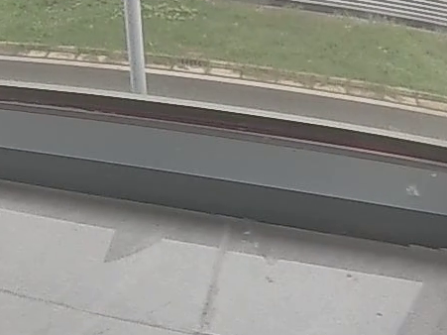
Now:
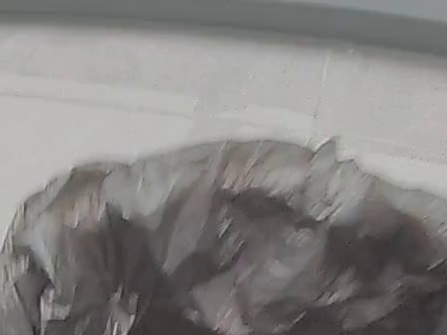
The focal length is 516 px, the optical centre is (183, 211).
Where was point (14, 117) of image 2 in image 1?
out of view
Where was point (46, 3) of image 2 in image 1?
out of view
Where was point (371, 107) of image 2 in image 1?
[271, 300]
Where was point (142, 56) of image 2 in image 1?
[14, 223]
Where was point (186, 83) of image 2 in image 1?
[59, 262]
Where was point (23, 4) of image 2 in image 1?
out of view
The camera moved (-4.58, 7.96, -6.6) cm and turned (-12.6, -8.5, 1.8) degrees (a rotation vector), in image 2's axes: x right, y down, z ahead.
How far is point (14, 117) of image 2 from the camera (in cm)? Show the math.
In image 1: out of view, so can't triangulate
Depth by eye ~ 55.0 cm
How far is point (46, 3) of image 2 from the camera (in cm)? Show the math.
In image 1: out of view, so can't triangulate
Depth by eye ~ 60.3 cm
